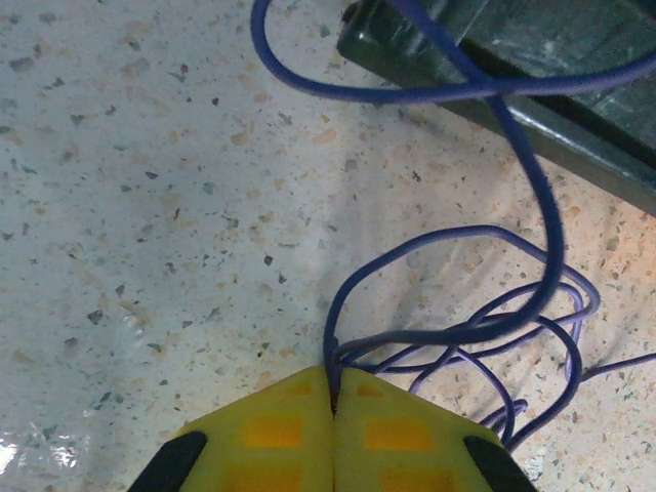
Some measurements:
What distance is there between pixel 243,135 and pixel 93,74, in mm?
Just about 30 mm.
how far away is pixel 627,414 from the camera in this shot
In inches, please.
5.1 in.
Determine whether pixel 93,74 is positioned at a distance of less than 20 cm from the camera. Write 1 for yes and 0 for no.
1
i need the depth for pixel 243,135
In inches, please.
Roughly 3.3 in from the viewpoint.
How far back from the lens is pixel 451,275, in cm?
I'd estimate 10.3 cm.
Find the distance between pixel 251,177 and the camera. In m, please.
About 0.086 m.
